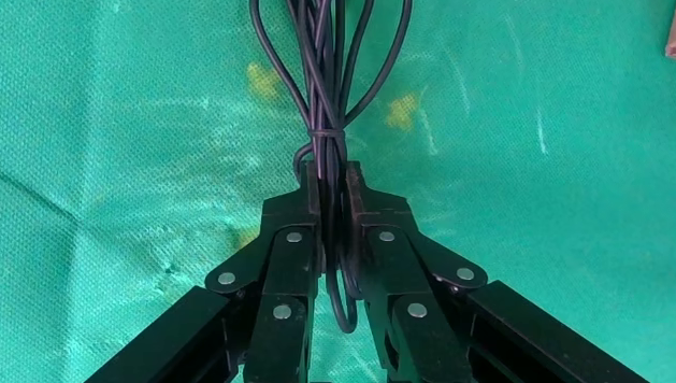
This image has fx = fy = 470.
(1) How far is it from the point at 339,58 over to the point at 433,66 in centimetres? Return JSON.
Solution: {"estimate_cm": 4.8}
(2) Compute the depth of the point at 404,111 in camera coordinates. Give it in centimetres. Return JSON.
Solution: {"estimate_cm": 18.0}
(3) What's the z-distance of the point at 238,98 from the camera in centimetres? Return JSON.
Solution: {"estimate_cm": 15.6}
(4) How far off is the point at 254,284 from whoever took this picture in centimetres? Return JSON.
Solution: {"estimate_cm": 10.1}
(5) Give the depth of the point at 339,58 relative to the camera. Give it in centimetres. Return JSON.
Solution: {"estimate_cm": 14.9}
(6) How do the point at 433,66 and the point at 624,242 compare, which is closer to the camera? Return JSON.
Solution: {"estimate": "point at 433,66"}
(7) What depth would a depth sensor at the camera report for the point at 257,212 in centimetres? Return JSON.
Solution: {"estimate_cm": 16.6}
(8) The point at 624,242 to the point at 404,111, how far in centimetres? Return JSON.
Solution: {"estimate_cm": 13.8}
